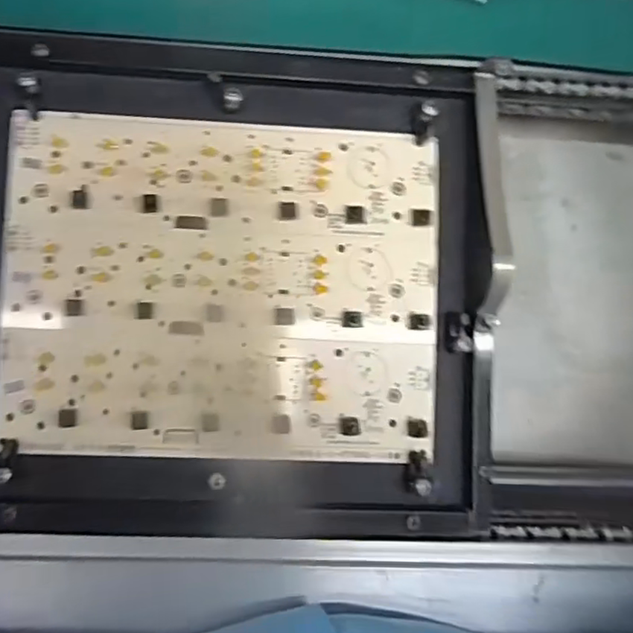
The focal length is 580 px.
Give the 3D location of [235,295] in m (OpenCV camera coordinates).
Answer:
(-0.042, -0.011, 0.289)

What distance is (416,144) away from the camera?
0.313 meters

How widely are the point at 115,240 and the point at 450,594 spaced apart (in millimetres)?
236

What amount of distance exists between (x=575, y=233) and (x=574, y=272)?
28 mm

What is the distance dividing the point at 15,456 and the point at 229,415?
0.104m

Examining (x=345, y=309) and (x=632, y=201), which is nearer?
(x=345, y=309)

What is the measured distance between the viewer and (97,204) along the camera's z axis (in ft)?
0.895

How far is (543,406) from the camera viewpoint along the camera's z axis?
44.3 centimetres

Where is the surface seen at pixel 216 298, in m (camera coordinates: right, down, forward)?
(-0.051, -0.009, 0.287)

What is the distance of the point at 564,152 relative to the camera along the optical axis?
0.458 meters

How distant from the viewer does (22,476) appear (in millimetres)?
264

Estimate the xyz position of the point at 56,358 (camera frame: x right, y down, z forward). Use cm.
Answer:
(-12.7, 2.1, 26.9)

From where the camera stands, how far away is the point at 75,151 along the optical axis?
0.271 m

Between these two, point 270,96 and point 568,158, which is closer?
point 270,96

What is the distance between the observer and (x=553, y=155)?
456 mm

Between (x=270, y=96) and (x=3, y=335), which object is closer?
(x=3, y=335)

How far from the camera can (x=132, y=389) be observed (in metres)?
0.278

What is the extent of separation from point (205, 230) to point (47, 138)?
0.091 meters

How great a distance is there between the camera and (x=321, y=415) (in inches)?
11.78

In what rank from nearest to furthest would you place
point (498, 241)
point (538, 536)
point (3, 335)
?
1. point (3, 335)
2. point (498, 241)
3. point (538, 536)

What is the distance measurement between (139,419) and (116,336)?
42mm

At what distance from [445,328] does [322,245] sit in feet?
0.246

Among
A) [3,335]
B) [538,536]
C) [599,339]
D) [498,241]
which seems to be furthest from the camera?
[599,339]
